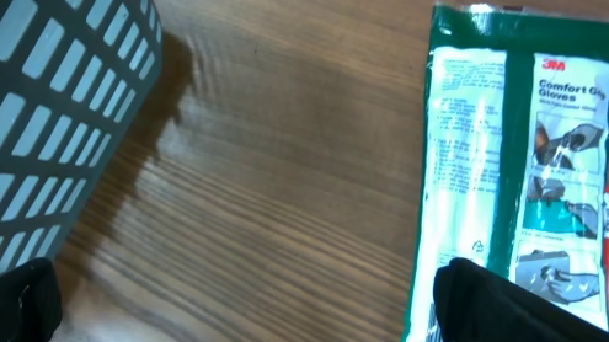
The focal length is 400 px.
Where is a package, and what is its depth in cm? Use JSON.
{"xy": [524, 68], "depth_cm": 30.1}
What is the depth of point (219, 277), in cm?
31.0
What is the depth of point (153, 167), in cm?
33.1
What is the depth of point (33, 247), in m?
0.256
